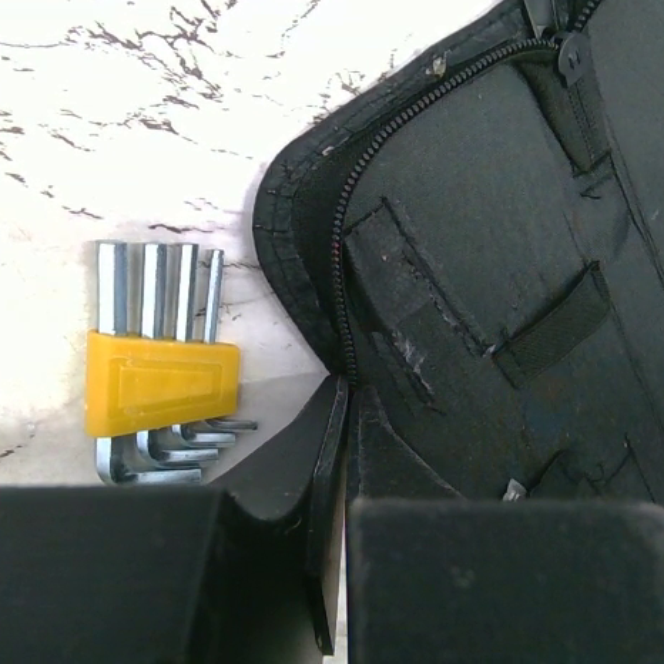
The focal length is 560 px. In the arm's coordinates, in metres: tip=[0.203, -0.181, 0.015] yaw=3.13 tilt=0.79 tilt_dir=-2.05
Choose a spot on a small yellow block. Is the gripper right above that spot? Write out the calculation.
Small yellow block: pixel (146, 382)
Where the gripper would land: (343, 397)
Gap right in the image: about -0.049 m
Gap up in the image: about 0.011 m
Image right, in the arm's axes = (cos(yaw), sin(yaw)) = (cos(3.13), sin(3.13)) = (-1.000, 0.012)
Image up, in the arm's axes = (-sin(yaw), cos(yaw)) = (-0.012, -1.000)
Move = gap right * image right + gap up * image up = -0.049 * (-1.000, 0.012) + 0.011 * (-0.012, -1.000) = (0.049, -0.012) m
Goal = tip + move = (0.203, -0.181) + (0.049, -0.012) = (0.252, -0.193) m
Length of the move = sqrt(0.049^2 + (-0.012)^2) = 0.050 m
Lined up (within 0.02 m)? 0.050 >= 0.02, so no
